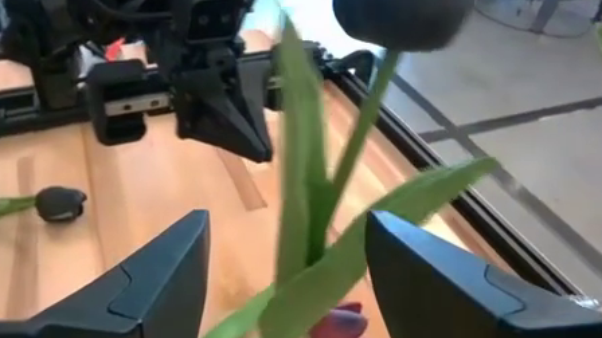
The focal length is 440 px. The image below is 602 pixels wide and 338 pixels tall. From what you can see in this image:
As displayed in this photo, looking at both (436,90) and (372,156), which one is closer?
(372,156)

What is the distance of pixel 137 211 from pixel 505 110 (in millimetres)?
2176

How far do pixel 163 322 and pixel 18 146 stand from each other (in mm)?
502

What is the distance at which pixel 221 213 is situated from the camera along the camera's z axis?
43.1cm

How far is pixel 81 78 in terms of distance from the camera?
0.478 meters

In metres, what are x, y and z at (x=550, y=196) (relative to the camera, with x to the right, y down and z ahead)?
(0.966, 0.106, 1.798)

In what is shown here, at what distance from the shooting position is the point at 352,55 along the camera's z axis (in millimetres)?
629

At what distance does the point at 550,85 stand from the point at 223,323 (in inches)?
103.20

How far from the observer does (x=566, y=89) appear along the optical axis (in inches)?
96.59

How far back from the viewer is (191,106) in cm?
30.7

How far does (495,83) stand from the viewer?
2.427 meters

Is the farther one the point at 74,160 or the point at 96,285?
the point at 74,160

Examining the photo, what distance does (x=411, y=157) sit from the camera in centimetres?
52.4

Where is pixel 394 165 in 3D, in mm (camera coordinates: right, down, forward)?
(106, -4, 517)

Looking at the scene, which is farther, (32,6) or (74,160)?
(74,160)

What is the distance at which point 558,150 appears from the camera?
203.2 cm

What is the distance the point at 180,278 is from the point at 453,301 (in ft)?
0.148

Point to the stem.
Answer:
(368, 122)
